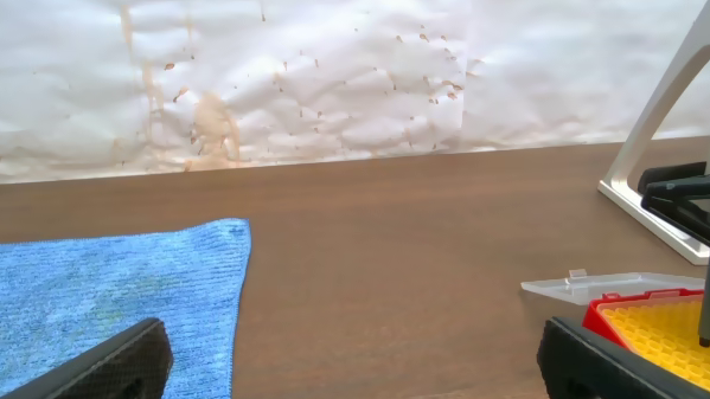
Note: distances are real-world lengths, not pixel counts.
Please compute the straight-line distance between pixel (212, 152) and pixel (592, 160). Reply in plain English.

Looks like 59.7 cm.

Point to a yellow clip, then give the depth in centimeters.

I can't tell, because I don't see any yellow clip.

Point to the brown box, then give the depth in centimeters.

There isn't a brown box in this view.

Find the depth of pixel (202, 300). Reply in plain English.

About 34.4 cm from the camera.

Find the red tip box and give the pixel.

(660, 323)

